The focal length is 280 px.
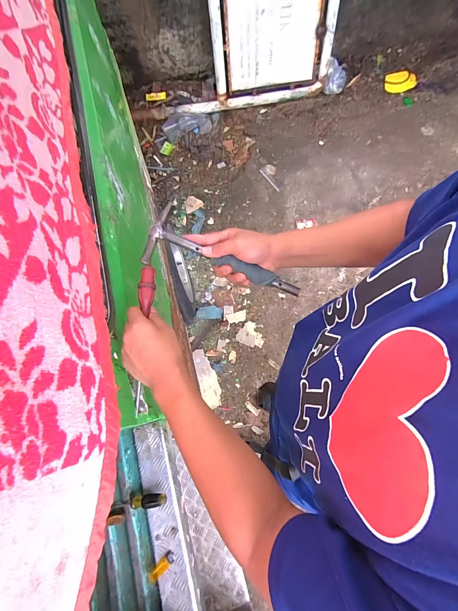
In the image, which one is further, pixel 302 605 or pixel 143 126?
pixel 143 126

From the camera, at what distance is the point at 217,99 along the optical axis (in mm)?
1685

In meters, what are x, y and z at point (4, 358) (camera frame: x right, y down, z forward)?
(-0.177, 0.043, 0.228)

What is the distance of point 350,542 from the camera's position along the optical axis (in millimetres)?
197

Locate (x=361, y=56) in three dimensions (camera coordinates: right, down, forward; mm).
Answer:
(827, -1532, 1762)

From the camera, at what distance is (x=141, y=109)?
1728mm

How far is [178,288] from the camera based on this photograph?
108.3cm

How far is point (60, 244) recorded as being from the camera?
35.4 cm

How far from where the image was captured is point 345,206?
154.4 cm

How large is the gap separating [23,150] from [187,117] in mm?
1634

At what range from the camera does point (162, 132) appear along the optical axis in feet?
5.632

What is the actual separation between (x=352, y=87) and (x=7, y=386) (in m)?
2.288

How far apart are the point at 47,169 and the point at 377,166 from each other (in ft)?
5.653

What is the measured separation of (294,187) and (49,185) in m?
1.438

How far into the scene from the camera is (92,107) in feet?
2.062

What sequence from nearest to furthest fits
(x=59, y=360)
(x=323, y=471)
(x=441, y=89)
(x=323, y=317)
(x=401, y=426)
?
(x=401, y=426)
(x=323, y=471)
(x=59, y=360)
(x=323, y=317)
(x=441, y=89)

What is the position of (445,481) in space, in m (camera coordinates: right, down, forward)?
(0.111, 0.090, 0.136)

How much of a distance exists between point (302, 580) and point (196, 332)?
3.810ft

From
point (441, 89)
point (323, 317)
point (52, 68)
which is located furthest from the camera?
point (441, 89)

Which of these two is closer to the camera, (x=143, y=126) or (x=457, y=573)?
(x=457, y=573)

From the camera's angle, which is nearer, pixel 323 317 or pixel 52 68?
pixel 323 317

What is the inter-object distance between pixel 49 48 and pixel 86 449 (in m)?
0.636

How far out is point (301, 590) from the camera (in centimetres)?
20.2
